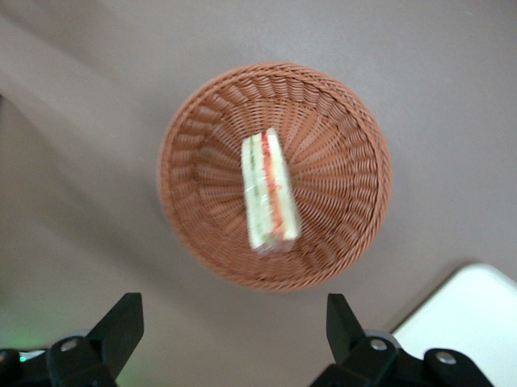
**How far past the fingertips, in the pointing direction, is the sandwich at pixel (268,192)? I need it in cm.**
Estimated 19.8 centimeters.

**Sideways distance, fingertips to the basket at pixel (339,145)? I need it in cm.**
11.7 centimeters to the right.

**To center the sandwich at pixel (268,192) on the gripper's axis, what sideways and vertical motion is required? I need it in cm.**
It's 2.2 centimeters to the right and 2.6 centimeters up in the gripper's frame.

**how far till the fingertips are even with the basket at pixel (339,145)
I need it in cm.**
Roughly 26.4 centimeters.

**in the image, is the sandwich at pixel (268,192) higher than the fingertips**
Yes.

